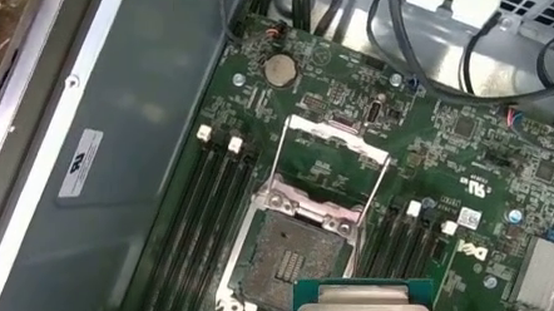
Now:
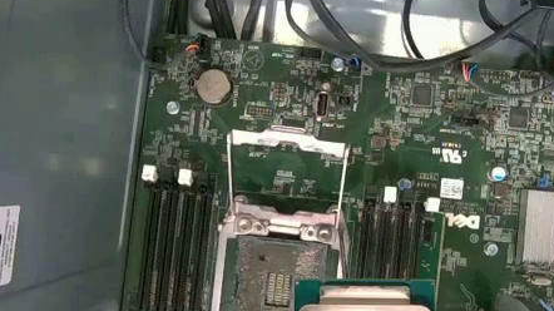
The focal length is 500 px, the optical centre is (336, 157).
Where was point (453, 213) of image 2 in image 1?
[464, 241]
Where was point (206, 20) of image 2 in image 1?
[286, 8]
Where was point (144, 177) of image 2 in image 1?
[199, 135]
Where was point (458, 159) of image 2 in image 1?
[481, 193]
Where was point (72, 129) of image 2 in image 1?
[156, 77]
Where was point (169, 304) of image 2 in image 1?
[190, 253]
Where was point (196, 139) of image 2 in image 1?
[251, 113]
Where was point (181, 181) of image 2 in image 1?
[231, 147]
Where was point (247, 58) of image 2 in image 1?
[316, 53]
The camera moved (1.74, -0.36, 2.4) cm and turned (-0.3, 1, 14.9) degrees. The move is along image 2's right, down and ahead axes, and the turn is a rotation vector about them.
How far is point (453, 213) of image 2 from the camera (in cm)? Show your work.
Same point in image 1: (464, 241)
Lens distortion: small
Without the rotation = (464, 241) rotated by (0.3, -1, -14.9) degrees = (472, 204)
Parallax in x = 472 − 453 = 19 px
Pixels from centre = 472 − 336 = 136 px
Depth = (focal length × move right − pixels from centre × move ahead) ÷ parallax = (500 × 1.74 − 136 × 2.4) ÷ 19 = (870 − 326.4) ÷ 19 = 543.6 ÷ 19 = 28.6 cm
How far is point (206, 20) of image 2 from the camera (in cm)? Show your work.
Same point in image 1: (286, 8)
Lens distortion: small
Without the rotation = (286, 8) rotated by (0.3, -1, -14.9) degrees = (240, 24)
Parallax in x = 240 − 206 = 34 px
Pixels from centre = 240 − 336 = -96 px
Depth = (focal length × move right − pixels from centre × move ahead) ÷ parallax = (500 × 1.74 − (-96) × 2.4) ÷ 34 = (870 − (-230.4)) ÷ 34 = 1100.4 ÷ 34 = 32.4 cm
